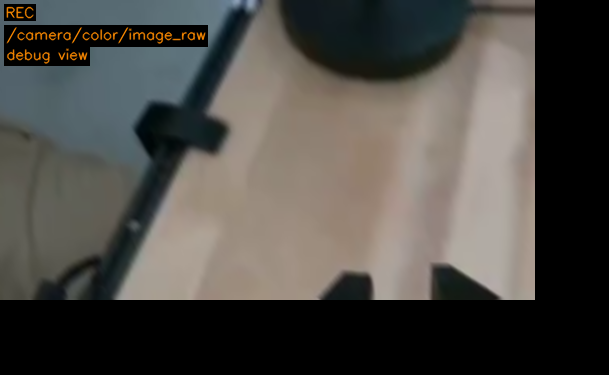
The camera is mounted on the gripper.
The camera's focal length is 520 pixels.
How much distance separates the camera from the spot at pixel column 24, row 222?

about 59.6 cm

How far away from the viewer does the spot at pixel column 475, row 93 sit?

about 36.3 cm

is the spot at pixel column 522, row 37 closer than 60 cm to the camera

yep

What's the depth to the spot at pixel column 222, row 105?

about 37.7 cm

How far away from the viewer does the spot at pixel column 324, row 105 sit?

about 37.0 cm

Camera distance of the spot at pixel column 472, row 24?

about 39.7 cm

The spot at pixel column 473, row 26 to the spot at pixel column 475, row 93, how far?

about 6.6 cm

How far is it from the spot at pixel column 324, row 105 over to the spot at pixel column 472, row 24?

about 14.0 cm

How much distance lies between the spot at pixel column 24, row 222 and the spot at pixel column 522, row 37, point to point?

about 52.8 cm

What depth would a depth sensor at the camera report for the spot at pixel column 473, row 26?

about 39.7 cm

